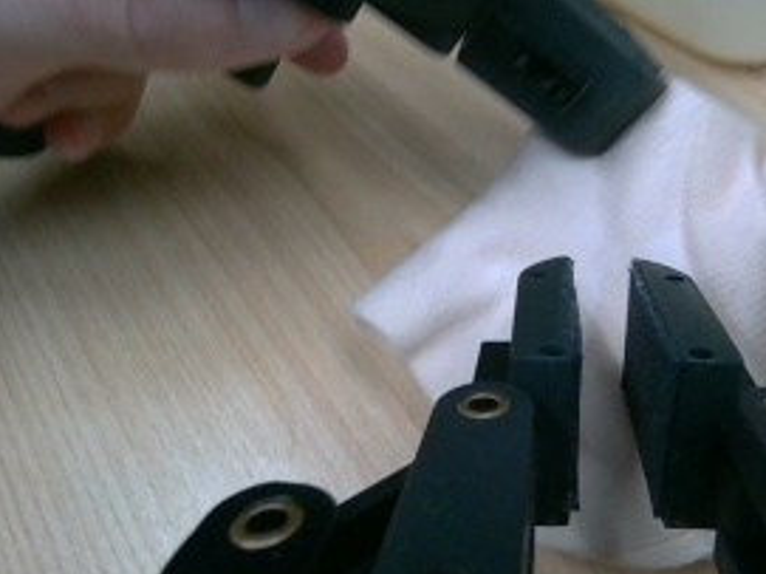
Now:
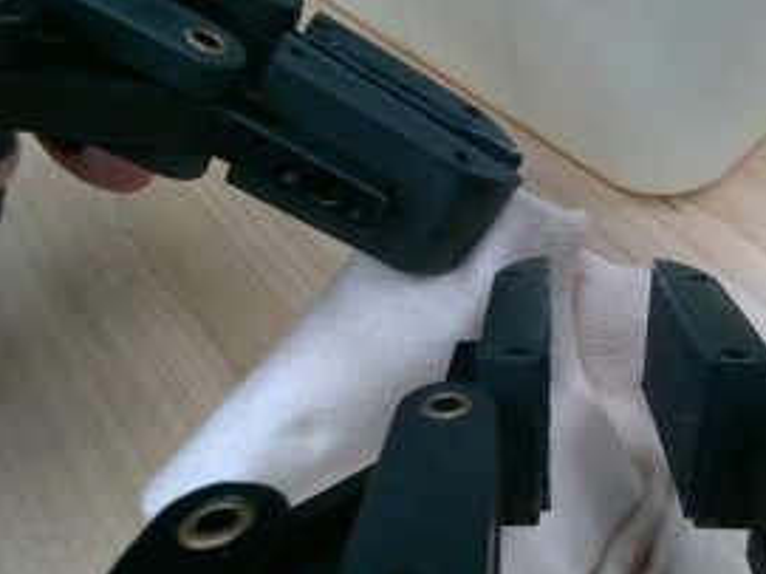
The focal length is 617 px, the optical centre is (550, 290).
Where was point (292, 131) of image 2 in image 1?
moved
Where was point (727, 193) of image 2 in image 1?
out of view
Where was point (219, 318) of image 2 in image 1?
[303, 161]
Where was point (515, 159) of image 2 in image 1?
moved
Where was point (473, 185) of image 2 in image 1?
moved
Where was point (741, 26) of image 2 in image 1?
out of view
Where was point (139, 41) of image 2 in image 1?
moved
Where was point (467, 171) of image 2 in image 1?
moved
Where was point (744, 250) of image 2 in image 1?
out of view
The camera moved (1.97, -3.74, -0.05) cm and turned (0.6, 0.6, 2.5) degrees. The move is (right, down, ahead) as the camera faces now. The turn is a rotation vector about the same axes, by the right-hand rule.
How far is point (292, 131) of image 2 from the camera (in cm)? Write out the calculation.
Match in image 1: it moved, so can't triangulate
Depth by eye ~ 8.6 cm
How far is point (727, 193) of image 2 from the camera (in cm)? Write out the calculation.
Match in image 1: out of view, so can't triangulate
Depth by eye ~ 17.7 cm
